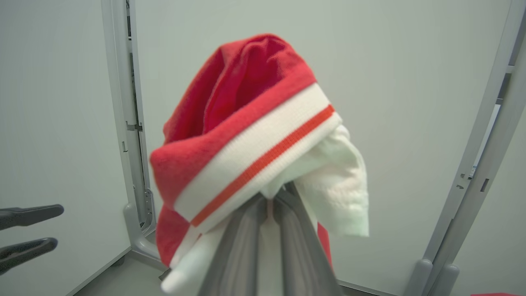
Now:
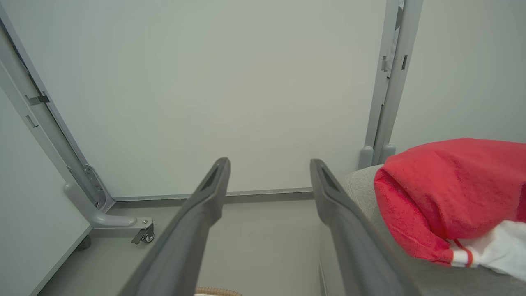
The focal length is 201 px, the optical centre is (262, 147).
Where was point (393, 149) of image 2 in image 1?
[456, 272]
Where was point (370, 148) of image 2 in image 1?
[428, 262]
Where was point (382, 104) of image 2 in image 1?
[452, 219]
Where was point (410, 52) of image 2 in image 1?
[493, 176]
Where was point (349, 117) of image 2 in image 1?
[411, 223]
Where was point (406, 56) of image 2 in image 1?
[487, 179]
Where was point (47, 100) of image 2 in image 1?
[141, 129]
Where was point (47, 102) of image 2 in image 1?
[140, 131]
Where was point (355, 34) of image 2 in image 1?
[433, 146]
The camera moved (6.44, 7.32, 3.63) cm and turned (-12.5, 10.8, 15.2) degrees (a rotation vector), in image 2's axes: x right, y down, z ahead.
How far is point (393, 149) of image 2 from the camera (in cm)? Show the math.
In image 1: (456, 272)
Lens distortion: too large to triangulate
Estimated depth ~ 63.9 cm
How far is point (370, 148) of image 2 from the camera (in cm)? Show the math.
In image 1: (428, 262)
Lens distortion: too large to triangulate
Estimated depth ~ 64.1 cm
